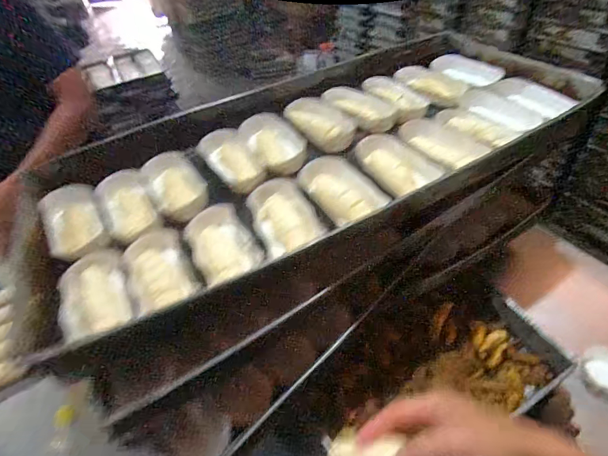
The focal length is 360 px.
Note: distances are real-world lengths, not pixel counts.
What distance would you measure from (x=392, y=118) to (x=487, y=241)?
271 millimetres

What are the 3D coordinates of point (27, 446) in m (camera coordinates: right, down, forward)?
(-0.442, 0.352, 0.612)

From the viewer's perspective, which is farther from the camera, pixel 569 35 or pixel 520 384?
pixel 569 35

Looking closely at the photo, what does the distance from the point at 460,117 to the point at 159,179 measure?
1.619 ft

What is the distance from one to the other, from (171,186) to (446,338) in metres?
0.503

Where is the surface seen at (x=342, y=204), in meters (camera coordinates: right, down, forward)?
(0.051, -0.031, 0.457)

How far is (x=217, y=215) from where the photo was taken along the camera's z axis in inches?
19.46

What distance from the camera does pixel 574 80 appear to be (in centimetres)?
52.7

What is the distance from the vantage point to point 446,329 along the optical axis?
22.97 inches

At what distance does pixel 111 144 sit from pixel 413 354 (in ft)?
1.936

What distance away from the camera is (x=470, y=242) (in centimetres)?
59.5

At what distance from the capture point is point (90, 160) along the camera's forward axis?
0.580 m

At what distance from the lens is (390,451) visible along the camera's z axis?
1.005ft

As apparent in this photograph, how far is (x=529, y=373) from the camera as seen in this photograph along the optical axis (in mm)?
532

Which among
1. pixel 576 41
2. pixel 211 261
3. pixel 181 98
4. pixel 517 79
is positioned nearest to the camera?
pixel 211 261

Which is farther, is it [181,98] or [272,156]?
[181,98]

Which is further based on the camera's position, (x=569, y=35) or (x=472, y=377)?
(x=569, y=35)

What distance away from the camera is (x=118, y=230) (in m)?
0.492

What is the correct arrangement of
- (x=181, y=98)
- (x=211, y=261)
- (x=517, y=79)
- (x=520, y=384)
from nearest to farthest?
(x=211, y=261)
(x=520, y=384)
(x=517, y=79)
(x=181, y=98)

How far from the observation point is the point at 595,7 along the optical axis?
1195mm

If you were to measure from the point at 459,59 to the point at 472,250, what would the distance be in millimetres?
407

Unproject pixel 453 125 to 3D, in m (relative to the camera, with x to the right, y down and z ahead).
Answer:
(0.243, -0.166, 0.556)

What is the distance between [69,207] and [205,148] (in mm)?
211
